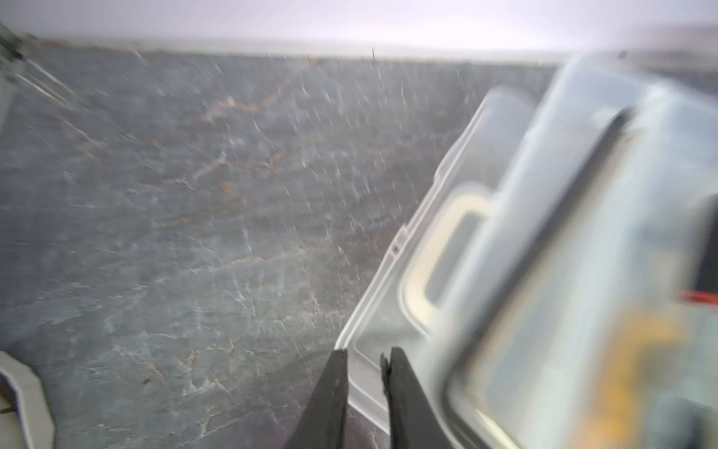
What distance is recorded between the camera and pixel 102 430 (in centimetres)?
19.4

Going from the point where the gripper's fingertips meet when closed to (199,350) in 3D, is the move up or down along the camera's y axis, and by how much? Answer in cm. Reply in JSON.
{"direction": "down", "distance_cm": 5.2}

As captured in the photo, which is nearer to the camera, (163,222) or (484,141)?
(163,222)

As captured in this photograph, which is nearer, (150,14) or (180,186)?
(180,186)

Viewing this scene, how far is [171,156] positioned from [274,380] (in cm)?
22.6

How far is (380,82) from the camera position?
0.984 feet

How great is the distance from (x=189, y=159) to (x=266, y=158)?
0.08 meters

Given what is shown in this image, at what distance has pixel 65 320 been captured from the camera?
210 millimetres

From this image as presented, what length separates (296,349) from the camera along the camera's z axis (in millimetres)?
219

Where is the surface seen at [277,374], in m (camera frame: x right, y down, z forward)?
(-0.071, 0.121, 0.213)

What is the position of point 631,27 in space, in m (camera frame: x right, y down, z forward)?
(0.355, -0.239, 0.331)

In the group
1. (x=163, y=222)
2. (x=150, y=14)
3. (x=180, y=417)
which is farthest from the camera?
(x=150, y=14)

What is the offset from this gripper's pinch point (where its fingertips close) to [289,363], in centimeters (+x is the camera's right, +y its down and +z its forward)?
(-6.2, 6.4, 12.0)

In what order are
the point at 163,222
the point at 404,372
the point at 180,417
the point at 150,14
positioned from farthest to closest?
the point at 150,14
the point at 163,222
the point at 180,417
the point at 404,372

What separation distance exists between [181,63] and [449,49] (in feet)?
1.05

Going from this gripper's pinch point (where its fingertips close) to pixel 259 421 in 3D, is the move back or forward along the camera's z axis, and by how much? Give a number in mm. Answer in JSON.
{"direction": "forward", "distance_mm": 108}

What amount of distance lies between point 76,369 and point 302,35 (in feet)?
1.22

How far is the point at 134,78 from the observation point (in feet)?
0.90

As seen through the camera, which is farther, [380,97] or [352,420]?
[380,97]

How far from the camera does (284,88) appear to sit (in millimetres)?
287

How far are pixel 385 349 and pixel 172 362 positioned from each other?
0.585ft

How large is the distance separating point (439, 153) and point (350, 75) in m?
0.14

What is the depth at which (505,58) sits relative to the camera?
327 millimetres

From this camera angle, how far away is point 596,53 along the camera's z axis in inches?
13.97

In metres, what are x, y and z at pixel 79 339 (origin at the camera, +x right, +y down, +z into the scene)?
(-0.234, 0.092, 0.208)

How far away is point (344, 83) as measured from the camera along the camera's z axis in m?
0.30

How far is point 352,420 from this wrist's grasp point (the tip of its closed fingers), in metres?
0.15
